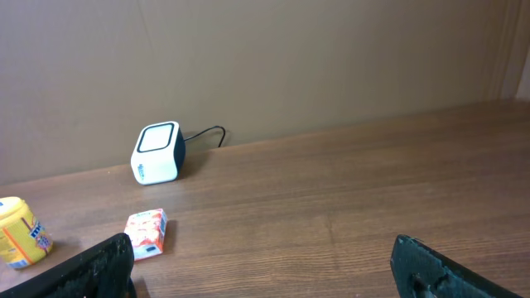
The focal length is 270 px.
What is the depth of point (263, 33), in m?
0.554
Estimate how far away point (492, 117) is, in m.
0.521
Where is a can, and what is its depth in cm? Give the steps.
Pixel: (26, 243)
Edges: (26, 204), (26, 266)
Apparent size = 266 - 204 = 62 px
True size ≈ 8.8 cm
Distance from the camera = focal length · true size / apparent size = 270 · 8.8 / 62 = 38.3 cm
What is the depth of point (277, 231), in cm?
35.9
